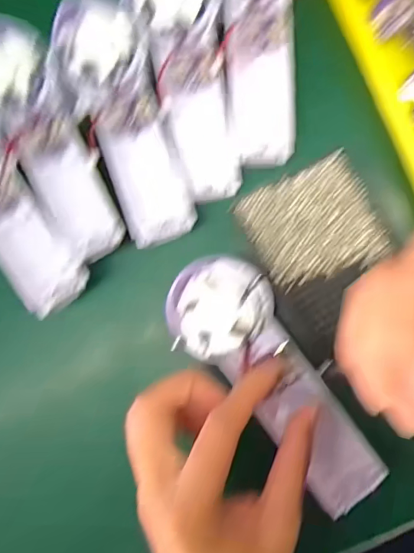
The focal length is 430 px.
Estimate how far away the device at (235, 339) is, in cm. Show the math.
Edge pixels: (182, 269), (379, 485)
Real size ≈ 19.1 cm
Apparent size = √((379 - 182)² + (485 - 269)²) = 292 px
Distance from the camera = focal length · real size / apparent size = 430 · 19.1 / 292 = 28.1 cm
